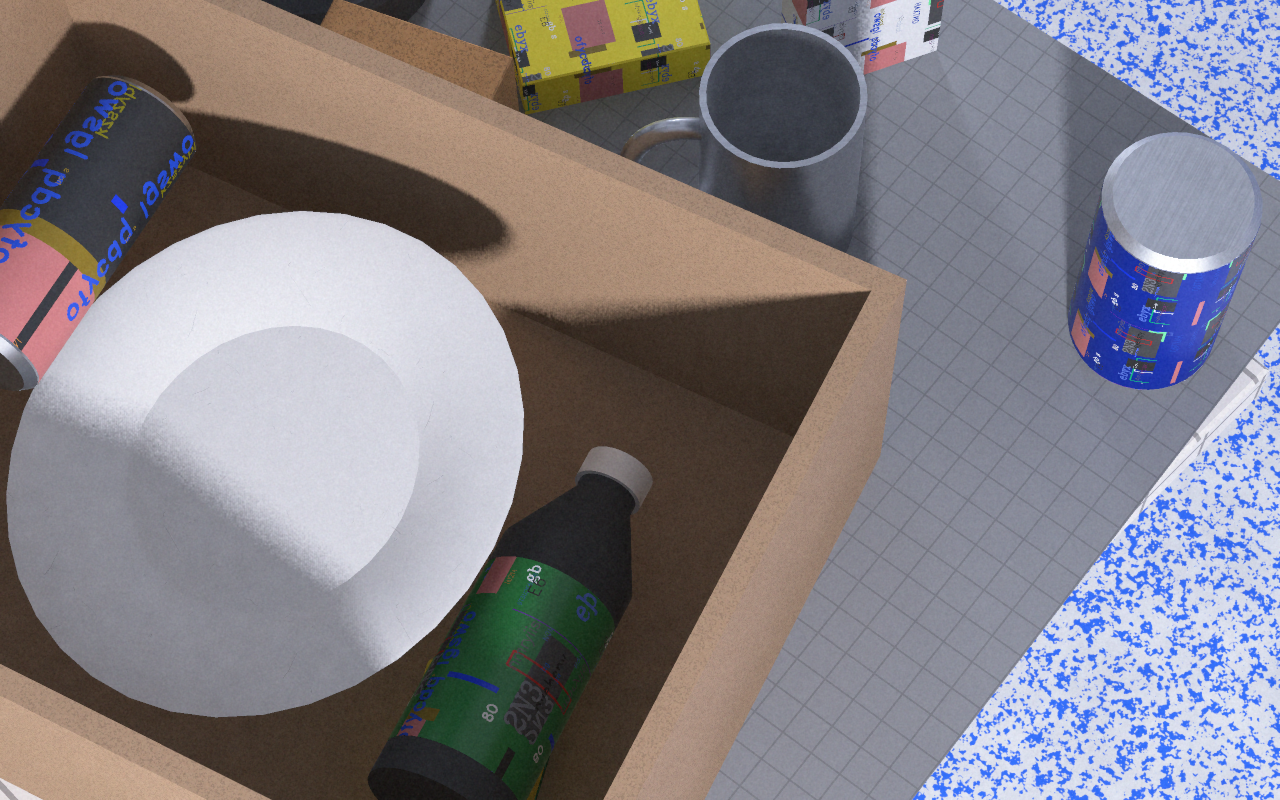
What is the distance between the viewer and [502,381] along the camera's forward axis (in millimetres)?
1095

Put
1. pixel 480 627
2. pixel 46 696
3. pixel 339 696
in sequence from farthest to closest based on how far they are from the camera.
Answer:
pixel 339 696 → pixel 480 627 → pixel 46 696

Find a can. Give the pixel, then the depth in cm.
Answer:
(1163, 259), 112.2 cm

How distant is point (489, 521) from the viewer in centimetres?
107.1

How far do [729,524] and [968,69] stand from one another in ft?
0.851

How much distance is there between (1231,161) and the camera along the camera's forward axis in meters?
1.139

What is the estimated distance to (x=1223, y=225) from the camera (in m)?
1.127

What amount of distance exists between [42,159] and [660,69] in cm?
30.1

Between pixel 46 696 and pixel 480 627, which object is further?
pixel 480 627

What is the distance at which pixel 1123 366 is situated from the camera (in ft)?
3.970

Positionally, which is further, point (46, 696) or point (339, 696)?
point (339, 696)

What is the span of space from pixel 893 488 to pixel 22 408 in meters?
0.390

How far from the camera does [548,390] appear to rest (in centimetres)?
123.3

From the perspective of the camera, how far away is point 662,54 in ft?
4.188

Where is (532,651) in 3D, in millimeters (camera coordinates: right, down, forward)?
(-42, 99, 1083)

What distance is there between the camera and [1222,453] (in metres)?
2.214

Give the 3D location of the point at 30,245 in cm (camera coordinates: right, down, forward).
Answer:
(-24.7, -6.3, 111.7)

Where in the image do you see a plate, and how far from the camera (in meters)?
(265,464), 1.118 meters

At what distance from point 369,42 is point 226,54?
0.343 feet
